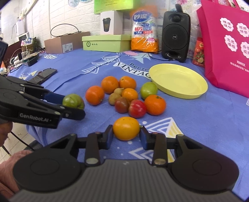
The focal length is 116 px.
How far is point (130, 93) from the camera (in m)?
0.227
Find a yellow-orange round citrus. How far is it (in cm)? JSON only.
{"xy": [126, 128], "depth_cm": 12.2}
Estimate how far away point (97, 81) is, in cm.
31.1
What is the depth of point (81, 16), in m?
0.678
